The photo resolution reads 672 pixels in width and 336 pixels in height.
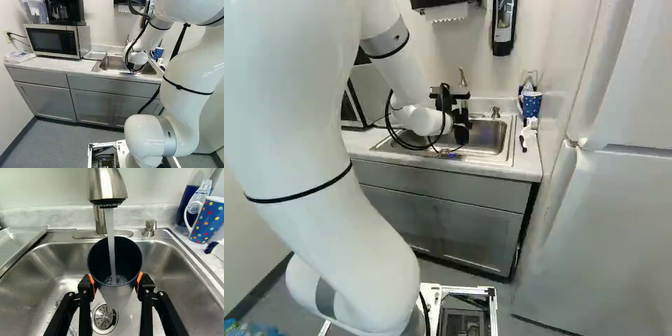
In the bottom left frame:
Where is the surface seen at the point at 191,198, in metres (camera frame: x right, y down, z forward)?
(0.253, -0.189, 0.264)

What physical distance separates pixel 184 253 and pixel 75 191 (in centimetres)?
46.0

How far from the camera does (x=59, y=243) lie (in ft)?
1.031

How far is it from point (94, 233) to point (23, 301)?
31.8cm

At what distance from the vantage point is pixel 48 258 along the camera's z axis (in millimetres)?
327

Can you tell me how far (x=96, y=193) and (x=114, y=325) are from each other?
0.389 meters

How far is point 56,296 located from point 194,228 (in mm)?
596

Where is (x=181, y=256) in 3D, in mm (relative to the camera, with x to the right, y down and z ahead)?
(203, 2, 252)

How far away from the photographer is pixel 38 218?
1.213 ft

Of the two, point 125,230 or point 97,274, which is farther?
point 125,230

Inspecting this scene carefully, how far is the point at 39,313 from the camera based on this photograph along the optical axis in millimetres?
301

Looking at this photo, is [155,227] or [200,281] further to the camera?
[155,227]

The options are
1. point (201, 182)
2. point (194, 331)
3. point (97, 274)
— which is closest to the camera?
point (97, 274)

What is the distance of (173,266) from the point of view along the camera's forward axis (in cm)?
27.3

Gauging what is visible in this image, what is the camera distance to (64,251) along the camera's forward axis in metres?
0.330

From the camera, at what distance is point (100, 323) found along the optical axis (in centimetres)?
31.0

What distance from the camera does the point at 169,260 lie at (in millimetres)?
285

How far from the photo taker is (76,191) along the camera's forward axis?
33.0 cm

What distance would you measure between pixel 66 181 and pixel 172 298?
566mm

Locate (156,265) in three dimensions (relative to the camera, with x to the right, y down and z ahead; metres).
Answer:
(0.170, 0.040, 0.336)

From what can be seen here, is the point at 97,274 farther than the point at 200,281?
No

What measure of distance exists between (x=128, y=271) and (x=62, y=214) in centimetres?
38.5

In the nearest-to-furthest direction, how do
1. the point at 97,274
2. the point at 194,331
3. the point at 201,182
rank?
the point at 97,274 → the point at 194,331 → the point at 201,182
